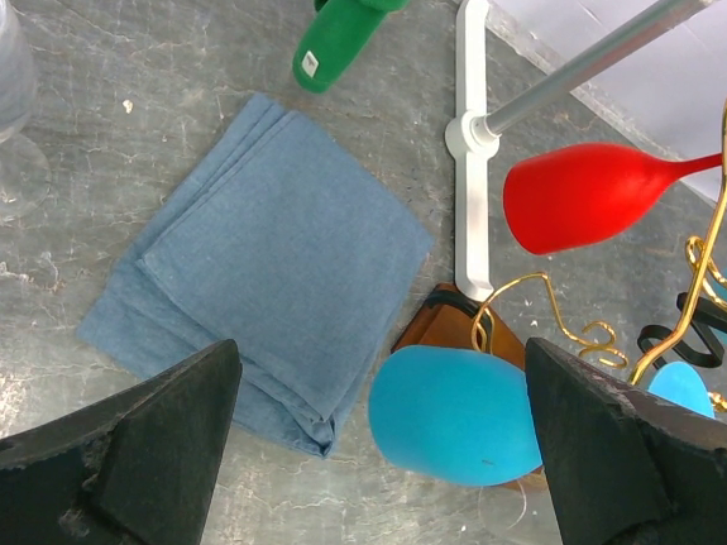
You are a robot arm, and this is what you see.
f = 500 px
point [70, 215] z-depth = 35.1 cm.
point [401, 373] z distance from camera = 29.3 cm.
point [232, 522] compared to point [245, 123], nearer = Point [232, 522].
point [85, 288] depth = 34.6 cm.
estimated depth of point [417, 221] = 47.8 cm.
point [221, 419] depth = 13.3 cm.
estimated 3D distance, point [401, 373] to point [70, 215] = 25.4 cm.
